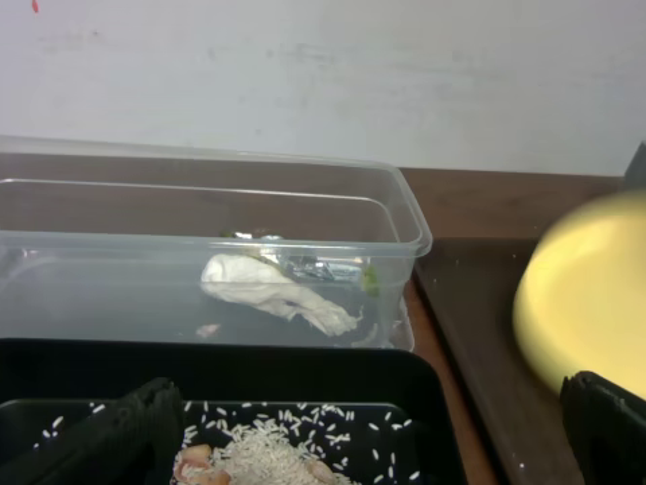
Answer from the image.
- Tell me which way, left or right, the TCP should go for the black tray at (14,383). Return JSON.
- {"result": "left"}
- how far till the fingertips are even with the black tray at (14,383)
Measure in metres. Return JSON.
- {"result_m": 0.115}
